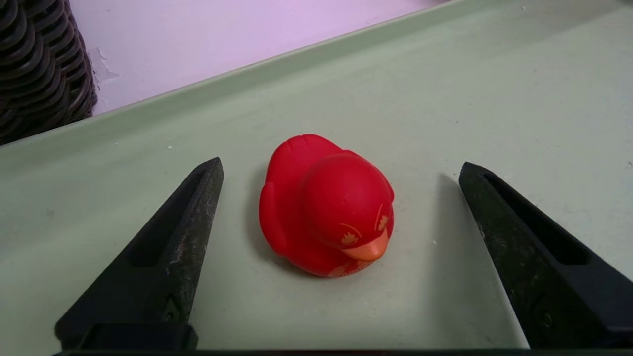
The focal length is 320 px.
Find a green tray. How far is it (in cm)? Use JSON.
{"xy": [484, 82], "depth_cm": 16.5}
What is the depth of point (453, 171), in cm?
13.5
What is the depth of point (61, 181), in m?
0.131
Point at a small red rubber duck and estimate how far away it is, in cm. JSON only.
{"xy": [326, 199], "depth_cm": 8.3}
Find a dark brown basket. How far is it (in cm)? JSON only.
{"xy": [47, 85], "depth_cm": 11.9}
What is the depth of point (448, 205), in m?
0.126
